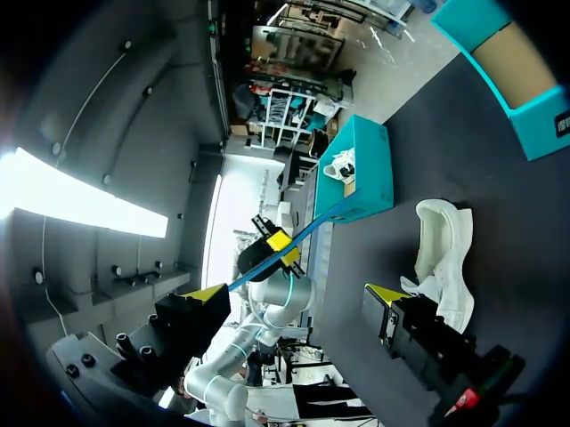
Which is at a greater distance from the camera, the point at (141,274) or the point at (411,197)? Answer: Farther: the point at (141,274)
What's the distance to the point at (182,100) from the camera position? (Unit: m) Answer: I'd estimate 2.72 m.
How far away does the point at (297,359) sit from the point where this was shot? (Unit: m) Answer: Approximately 3.57 m.
